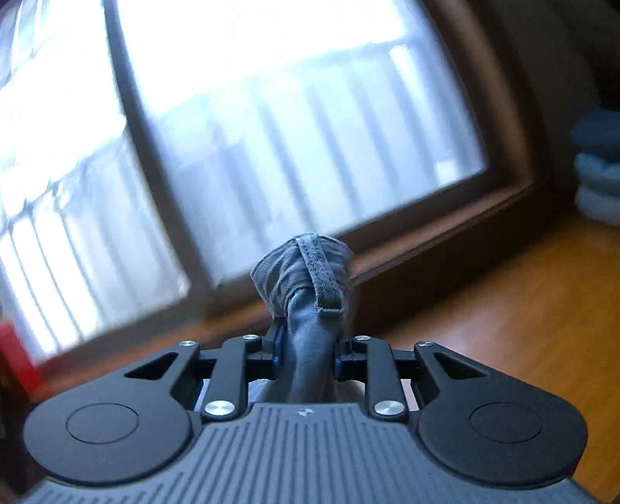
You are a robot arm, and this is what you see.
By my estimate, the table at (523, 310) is 0.297 m from the camera.
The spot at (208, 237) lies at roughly 0.584 m from the camera.
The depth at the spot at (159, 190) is 0.510 m.
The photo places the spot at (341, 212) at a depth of 0.628 m.
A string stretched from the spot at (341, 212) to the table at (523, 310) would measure 0.427 m.
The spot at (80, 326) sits 0.565 m from the camera.
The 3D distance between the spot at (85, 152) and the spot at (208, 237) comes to 0.377 m.
